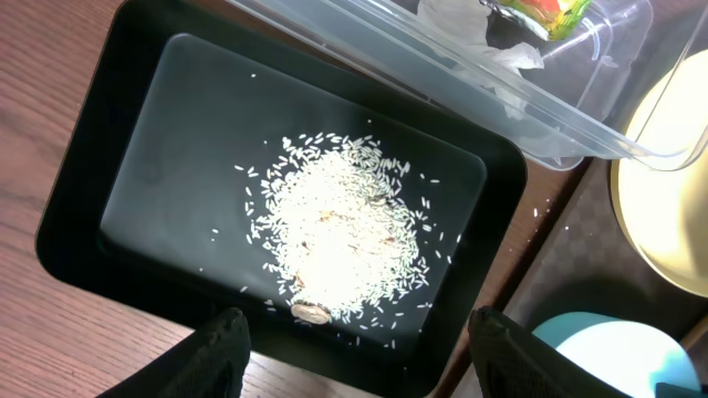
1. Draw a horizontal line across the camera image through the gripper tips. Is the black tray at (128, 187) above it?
yes
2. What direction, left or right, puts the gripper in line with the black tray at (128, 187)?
left
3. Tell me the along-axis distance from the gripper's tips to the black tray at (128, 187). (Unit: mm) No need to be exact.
161 millimeters
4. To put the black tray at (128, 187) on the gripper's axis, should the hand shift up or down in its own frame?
down
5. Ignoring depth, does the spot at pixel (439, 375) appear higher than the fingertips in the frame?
no
